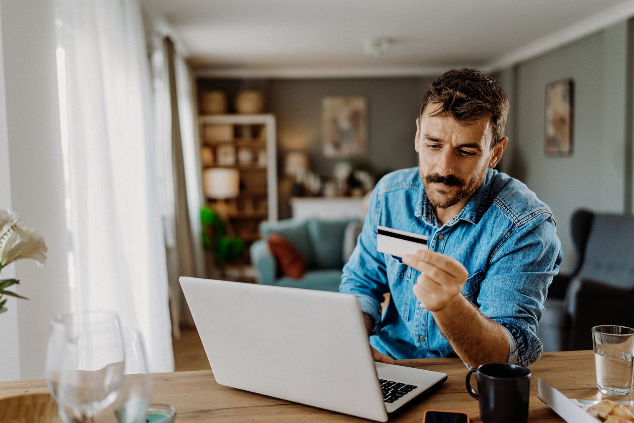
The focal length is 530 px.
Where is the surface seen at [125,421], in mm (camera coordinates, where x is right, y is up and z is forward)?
(-223, -245, 614)

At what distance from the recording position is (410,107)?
7013mm

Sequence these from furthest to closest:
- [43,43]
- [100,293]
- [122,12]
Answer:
[122,12]
[100,293]
[43,43]

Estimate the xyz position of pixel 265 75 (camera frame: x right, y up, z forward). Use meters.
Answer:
(-0.67, 1.76, 6.86)

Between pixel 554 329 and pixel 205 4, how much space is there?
3.27m

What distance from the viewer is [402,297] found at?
141 centimetres

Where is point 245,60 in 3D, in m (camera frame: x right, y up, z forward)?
(-0.85, 1.78, 6.26)

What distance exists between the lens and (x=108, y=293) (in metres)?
2.44

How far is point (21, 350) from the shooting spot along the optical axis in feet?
5.52

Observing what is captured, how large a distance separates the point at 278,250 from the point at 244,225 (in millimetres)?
2689

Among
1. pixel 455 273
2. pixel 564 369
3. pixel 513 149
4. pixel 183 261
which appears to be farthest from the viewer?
pixel 513 149

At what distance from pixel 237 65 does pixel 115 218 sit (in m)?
4.47

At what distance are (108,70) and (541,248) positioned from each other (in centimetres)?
235

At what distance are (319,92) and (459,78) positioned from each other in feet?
19.2

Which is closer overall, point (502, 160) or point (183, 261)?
point (183, 261)

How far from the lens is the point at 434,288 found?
36.3 inches

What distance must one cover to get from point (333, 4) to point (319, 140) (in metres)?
3.07

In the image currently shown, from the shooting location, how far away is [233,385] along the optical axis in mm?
989

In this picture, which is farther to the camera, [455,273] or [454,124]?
[454,124]

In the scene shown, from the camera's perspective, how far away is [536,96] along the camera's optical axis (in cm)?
576

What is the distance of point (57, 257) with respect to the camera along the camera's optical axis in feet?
6.58

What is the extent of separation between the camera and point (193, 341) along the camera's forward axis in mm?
4290

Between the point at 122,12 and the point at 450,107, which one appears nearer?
the point at 450,107
